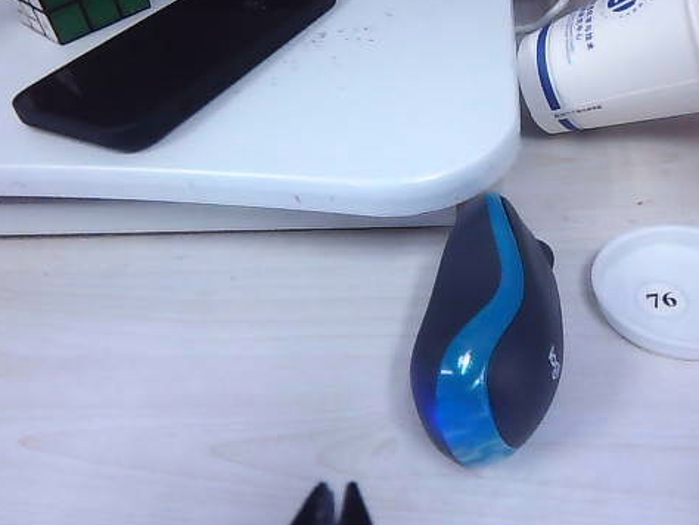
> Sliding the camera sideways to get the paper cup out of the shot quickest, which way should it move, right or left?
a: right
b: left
b
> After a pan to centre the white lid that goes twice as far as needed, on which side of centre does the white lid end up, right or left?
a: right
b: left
b
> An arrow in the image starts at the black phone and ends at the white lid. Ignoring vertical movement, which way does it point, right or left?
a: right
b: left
a
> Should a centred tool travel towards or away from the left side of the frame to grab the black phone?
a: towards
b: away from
a
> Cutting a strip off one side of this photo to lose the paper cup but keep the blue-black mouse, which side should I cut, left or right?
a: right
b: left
a
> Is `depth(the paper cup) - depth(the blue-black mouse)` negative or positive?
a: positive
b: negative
a
